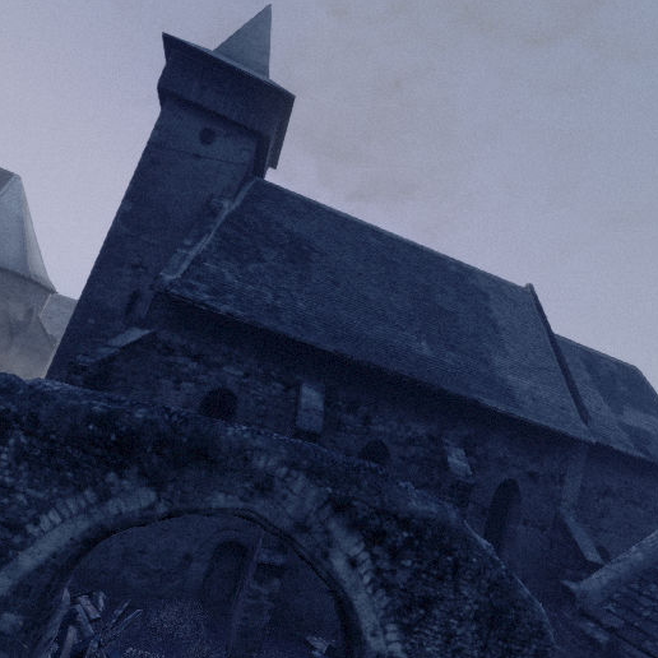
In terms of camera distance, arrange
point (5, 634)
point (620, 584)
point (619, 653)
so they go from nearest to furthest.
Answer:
point (5, 634)
point (619, 653)
point (620, 584)

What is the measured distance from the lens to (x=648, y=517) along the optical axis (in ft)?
43.4

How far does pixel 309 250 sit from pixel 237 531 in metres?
8.68

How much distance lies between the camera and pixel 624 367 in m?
18.0

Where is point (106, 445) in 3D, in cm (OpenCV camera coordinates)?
(-320, 169, 573)

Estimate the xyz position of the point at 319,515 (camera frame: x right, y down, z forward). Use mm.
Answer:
(-149, 2856, 6045)

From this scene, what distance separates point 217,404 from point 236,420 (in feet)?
2.27

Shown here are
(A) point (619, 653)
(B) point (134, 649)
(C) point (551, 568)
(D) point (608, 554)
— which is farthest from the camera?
(D) point (608, 554)

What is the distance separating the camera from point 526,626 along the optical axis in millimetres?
6256

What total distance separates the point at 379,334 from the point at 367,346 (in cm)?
76

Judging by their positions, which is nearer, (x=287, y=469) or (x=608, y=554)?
(x=287, y=469)

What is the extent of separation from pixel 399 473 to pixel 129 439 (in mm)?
7488

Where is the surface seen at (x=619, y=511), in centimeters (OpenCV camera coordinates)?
(940, 596, 1297)

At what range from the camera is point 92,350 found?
361 inches

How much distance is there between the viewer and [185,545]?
370 inches

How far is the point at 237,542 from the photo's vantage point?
969 cm

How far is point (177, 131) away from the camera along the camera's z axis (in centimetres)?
1355

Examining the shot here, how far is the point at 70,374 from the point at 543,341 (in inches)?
603

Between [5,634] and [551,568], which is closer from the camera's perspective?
[5,634]

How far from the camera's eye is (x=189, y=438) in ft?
19.4

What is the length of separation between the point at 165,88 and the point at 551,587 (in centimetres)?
1902

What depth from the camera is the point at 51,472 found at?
5.58 m

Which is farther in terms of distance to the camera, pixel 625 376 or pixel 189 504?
pixel 625 376
